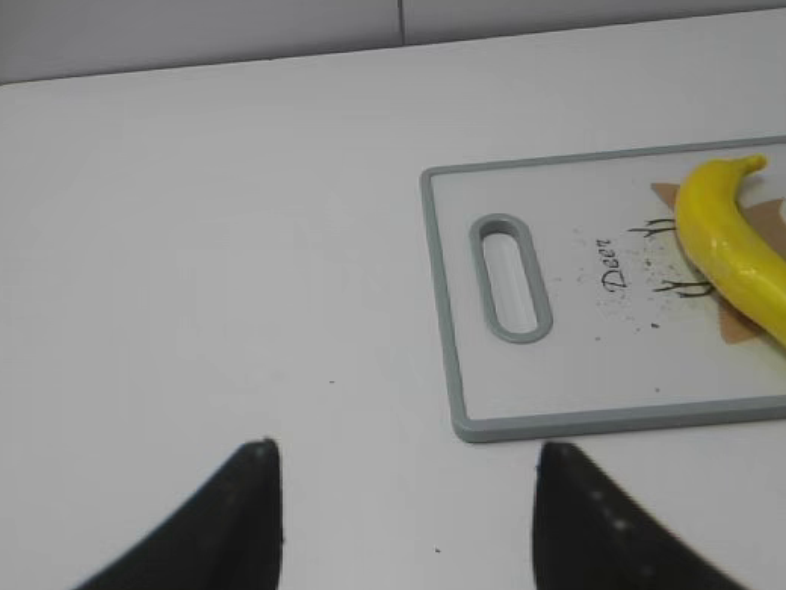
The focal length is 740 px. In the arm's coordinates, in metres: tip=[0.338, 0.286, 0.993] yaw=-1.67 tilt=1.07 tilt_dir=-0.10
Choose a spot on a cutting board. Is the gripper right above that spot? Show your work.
Cutting board: pixel (662, 415)
Spot straight below the gripper: below the picture
Offset right in the picture ~ 0.138 m
Offset up in the picture ~ 0.159 m
Picture right, in the arm's axes = (cos(yaw), sin(yaw)) = (cos(-1.67), sin(-1.67)) = (-0.099, -0.995)
Picture up, in the arm's axes = (-sin(yaw), cos(yaw)) = (0.995, -0.099)
Move = offset right * picture right + offset up * picture up = 0.138 * (-0.099, -0.995) + 0.159 * (0.995, -0.099) = (0.145, -0.153) m
New position = tip + move = (0.338, 0.286) + (0.145, -0.153) = (0.483, 0.133) m
Distance to move = sqrt(0.145**2 + (-0.153)**2) = 0.211 m
Lined up (within 0.02 m)? 0.211 >= 0.02, so no
